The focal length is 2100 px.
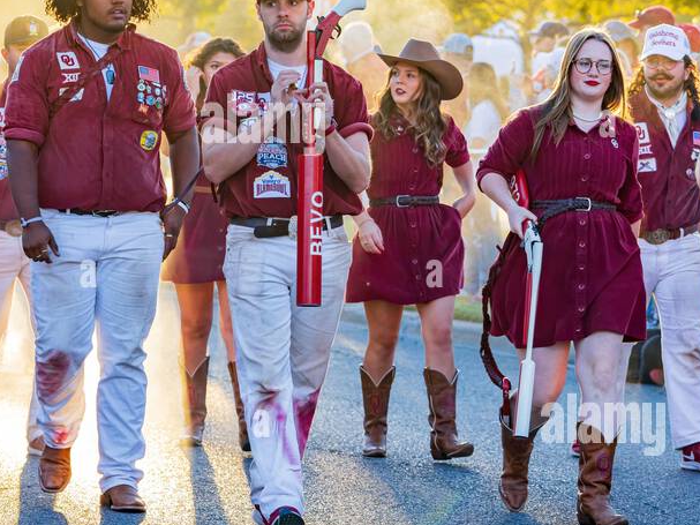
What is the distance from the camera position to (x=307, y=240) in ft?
26.0

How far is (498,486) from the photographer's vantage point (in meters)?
9.41

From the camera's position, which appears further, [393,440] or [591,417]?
[393,440]

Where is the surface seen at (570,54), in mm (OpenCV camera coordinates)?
(911, -859, 8706)

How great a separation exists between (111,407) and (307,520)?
2.99ft

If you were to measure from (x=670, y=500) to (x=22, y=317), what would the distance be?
652 centimetres

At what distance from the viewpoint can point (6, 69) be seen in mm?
11833

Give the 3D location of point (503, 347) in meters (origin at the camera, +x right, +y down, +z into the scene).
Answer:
(1.10, 0.61, 15.19)

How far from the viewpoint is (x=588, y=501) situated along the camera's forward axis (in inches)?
334

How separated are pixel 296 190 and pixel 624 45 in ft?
19.9

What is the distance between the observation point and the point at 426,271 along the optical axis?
33.3 feet

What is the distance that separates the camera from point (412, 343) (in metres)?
15.3

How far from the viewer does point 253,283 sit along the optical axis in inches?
317

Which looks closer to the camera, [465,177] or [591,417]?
[591,417]

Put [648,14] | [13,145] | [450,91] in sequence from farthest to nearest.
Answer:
1. [648,14]
2. [450,91]
3. [13,145]

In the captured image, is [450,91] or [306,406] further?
[450,91]

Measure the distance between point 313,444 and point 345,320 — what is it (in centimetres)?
655

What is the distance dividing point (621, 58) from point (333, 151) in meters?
1.48

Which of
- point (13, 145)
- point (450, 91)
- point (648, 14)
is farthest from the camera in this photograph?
point (648, 14)

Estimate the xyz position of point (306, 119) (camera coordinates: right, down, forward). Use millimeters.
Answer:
(-165, -539, 7903)

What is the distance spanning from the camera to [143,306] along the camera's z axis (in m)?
8.38

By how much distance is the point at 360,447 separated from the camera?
10.4 metres

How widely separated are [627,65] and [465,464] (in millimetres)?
3407
